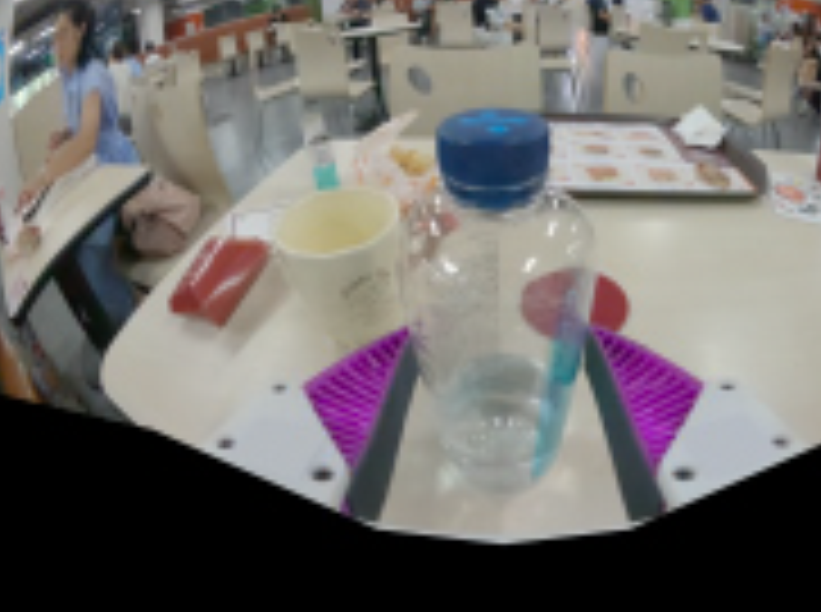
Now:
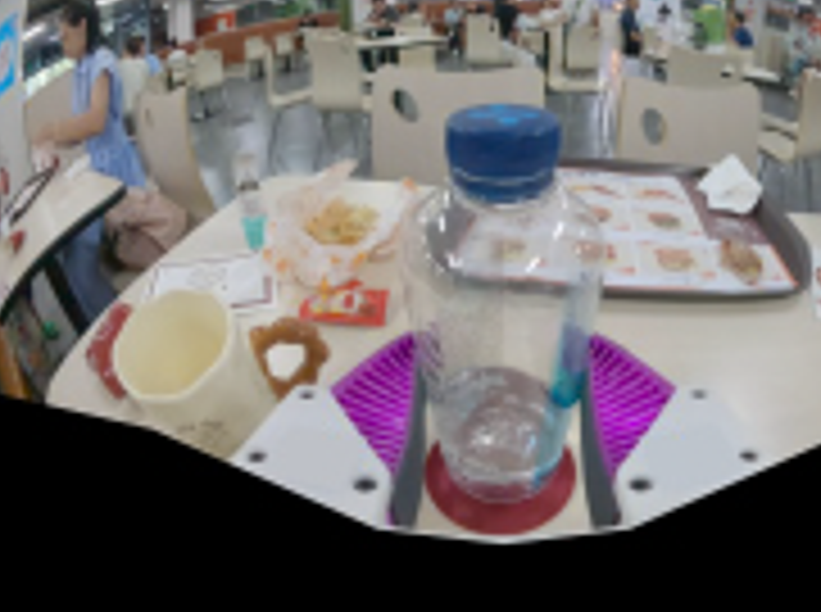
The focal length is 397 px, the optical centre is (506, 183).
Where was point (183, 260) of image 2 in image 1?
[254, 210]
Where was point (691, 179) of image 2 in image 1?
[667, 125]
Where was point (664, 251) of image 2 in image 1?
[653, 170]
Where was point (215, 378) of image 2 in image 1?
[390, 230]
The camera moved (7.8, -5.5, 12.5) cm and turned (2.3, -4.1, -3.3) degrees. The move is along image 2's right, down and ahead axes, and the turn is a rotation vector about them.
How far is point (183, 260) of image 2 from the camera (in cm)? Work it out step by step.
Same point in image 1: (254, 210)
Lens distortion: too large to triangulate
Depth by eye ≈ 33.9 cm
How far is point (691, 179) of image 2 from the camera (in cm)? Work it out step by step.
Same point in image 1: (667, 125)
Lens distortion: too large to triangulate
Depth by eye ≈ 54.9 cm
